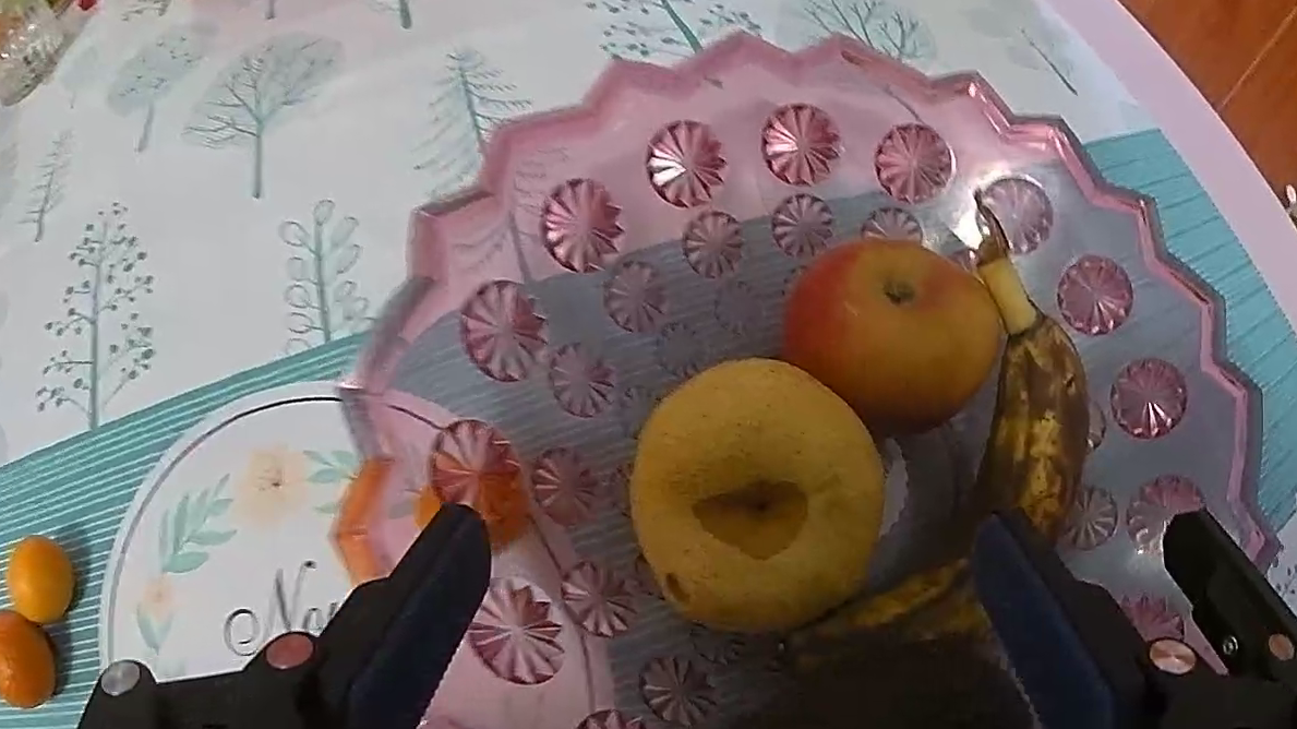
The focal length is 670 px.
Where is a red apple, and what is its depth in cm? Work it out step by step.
Position in the image: (900, 330)
Endpoints: (811, 262), (974, 393)
Span in the image = sqrt((974 - 811)^2 + (393 - 262)^2) = 209 px
True span: about 6.2 cm
Distance = focal length * true span / span in the image = 670 * 6.2 / 209 = 19.9 cm
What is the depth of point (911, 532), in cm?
21.3
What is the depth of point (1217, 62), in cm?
128.9
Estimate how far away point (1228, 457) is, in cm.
17.4
